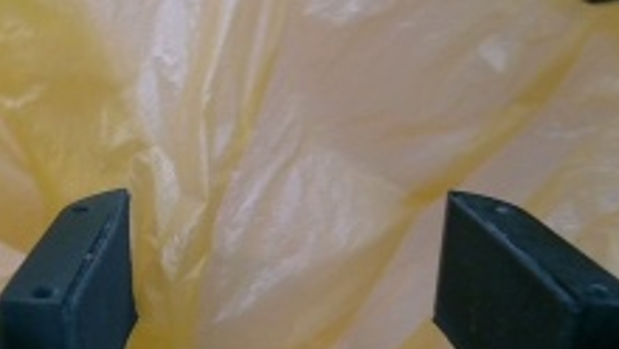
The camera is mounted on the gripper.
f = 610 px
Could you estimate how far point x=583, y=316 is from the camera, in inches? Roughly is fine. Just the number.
3

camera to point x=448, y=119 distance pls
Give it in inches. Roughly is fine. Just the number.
11

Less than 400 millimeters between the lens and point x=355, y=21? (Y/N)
Y

